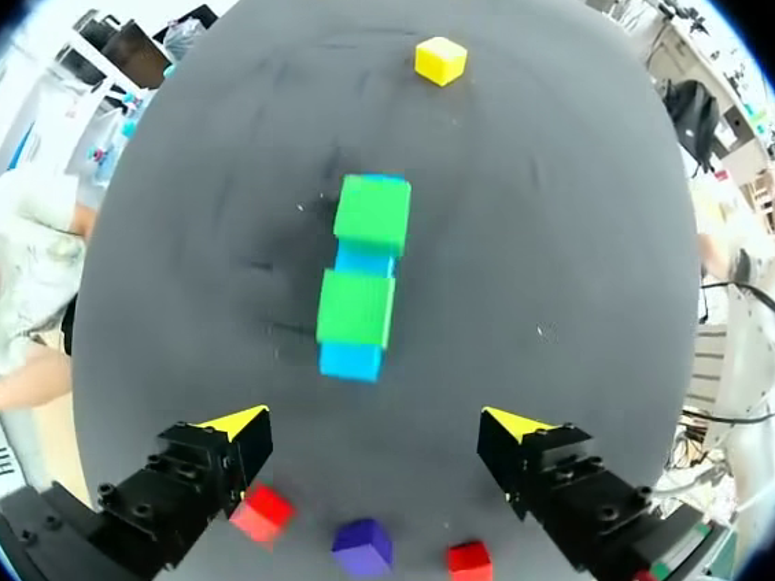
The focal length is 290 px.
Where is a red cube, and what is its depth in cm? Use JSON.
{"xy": [265, 513], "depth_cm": 14.7}
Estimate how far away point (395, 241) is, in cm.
11.9
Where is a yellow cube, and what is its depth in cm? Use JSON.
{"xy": [435, 66], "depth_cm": 16.6}
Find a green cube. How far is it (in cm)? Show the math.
Location: (355, 303)
Endpoints: (320, 305), (391, 313)
Apparent span = sqrt((391 - 320)^2 + (313 - 305)^2) = 71 px
Real span ≈ 3.0 cm
Distance from the camera = focal length * real span / apparent span = 290 * 3.0 / 71 = 12.3 cm
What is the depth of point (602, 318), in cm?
16.1
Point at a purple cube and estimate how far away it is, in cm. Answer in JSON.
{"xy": [362, 546], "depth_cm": 13.7}
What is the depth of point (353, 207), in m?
0.12
